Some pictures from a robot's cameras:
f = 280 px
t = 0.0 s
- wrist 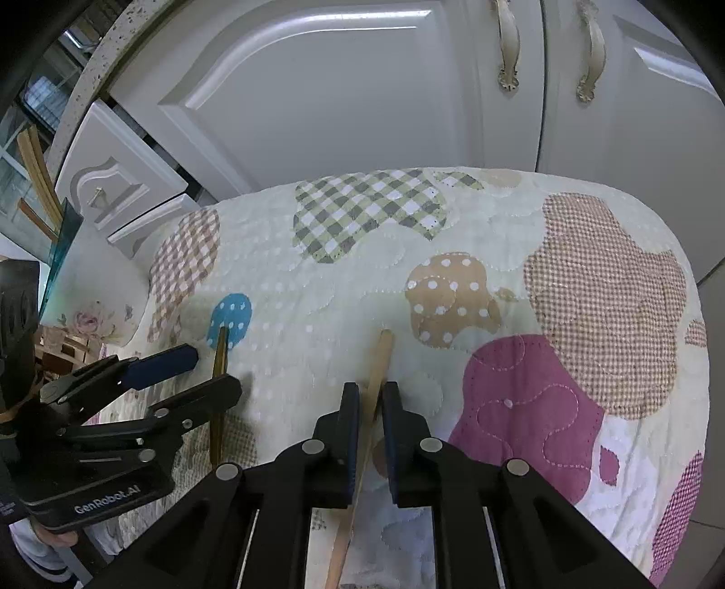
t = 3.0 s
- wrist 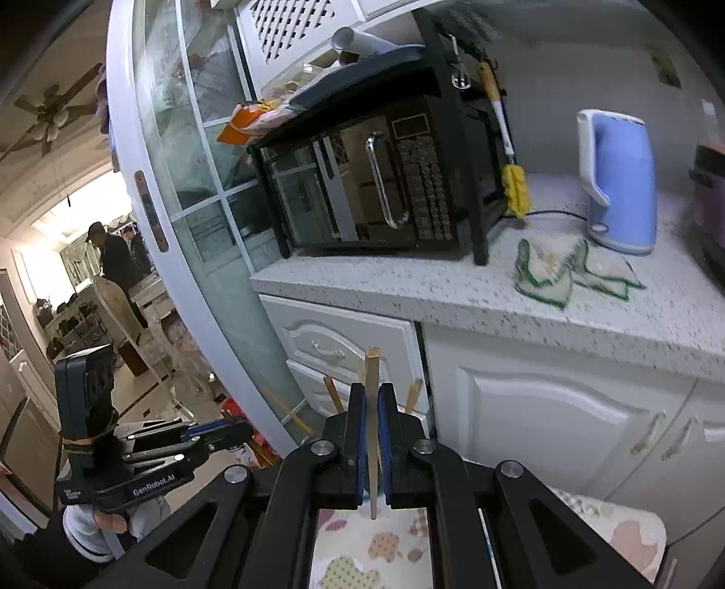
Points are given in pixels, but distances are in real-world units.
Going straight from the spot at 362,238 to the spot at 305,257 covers 21.9 cm.
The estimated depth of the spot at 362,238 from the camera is 52.4 cm.
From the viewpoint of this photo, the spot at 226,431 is 18.7 cm away.
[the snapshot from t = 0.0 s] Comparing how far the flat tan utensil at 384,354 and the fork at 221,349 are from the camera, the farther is the fork.
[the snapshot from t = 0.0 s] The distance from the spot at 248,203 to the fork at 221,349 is 13.0 cm.
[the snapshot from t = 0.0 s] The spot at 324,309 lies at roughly 15.2 cm from the camera.
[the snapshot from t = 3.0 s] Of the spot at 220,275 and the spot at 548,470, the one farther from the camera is the spot at 220,275.
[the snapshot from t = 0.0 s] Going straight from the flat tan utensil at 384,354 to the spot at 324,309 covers 4.3 cm.
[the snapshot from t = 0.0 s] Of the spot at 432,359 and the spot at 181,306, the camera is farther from the spot at 181,306.
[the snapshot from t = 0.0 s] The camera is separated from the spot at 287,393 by 14.1 cm.
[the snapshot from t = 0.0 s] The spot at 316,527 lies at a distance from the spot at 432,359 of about 10.2 cm.
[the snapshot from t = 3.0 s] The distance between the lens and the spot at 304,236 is 64.0 cm.
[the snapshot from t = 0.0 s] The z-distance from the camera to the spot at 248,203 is 21.1 cm.
